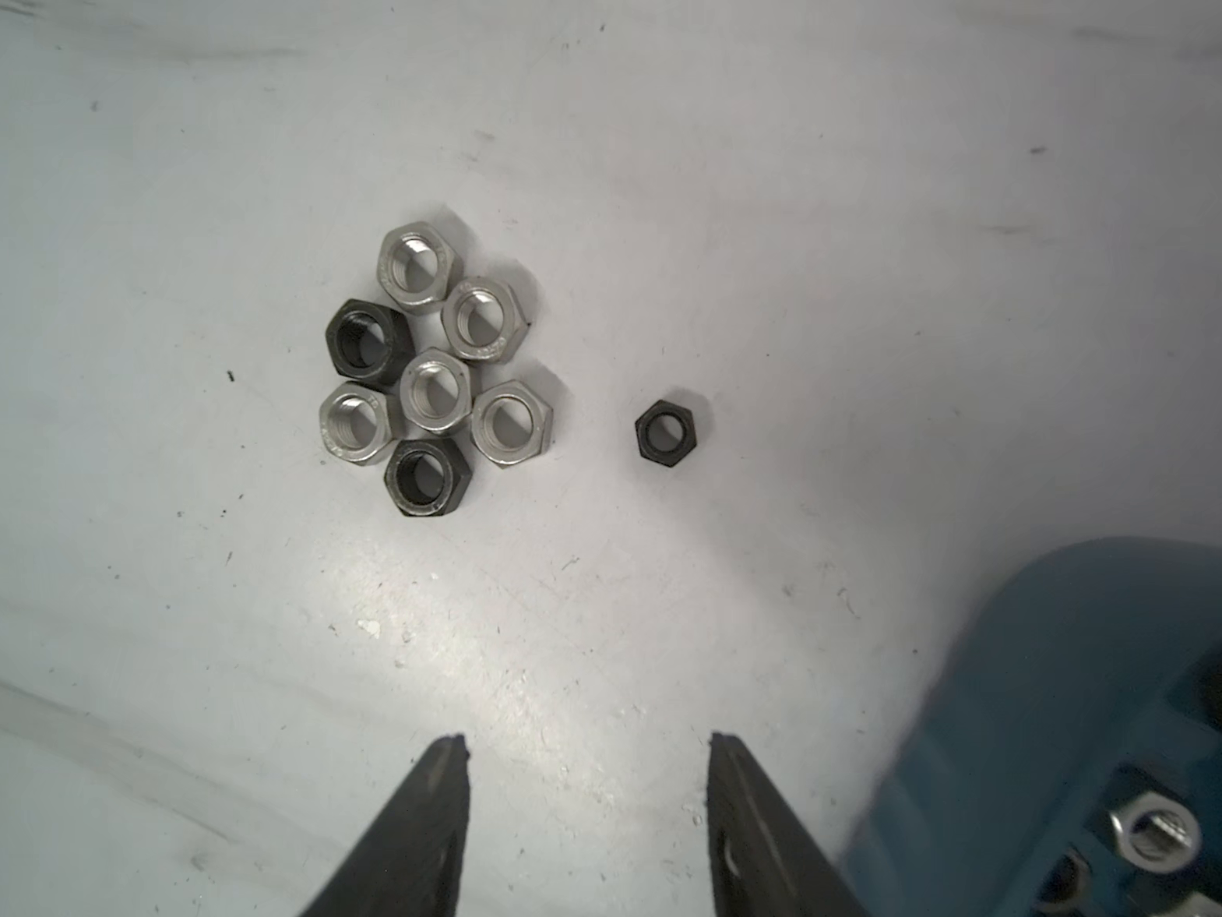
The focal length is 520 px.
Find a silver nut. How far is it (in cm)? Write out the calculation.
Position in the image: (505, 453)
Opposite edges: (472, 439), (550, 406)
Span in the image = √((550 − 472)² + (439 − 406)²) = 85 px
Physical span ≈ 2.7 cm
Depth = focal length × physical span / span in the image = 520 × 2.7 / 85 = 16.5 cm
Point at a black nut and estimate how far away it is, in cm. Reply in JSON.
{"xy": [370, 358], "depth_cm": 17.7}
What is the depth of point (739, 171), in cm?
16.3
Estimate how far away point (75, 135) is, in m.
0.19
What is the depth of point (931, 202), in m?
0.16
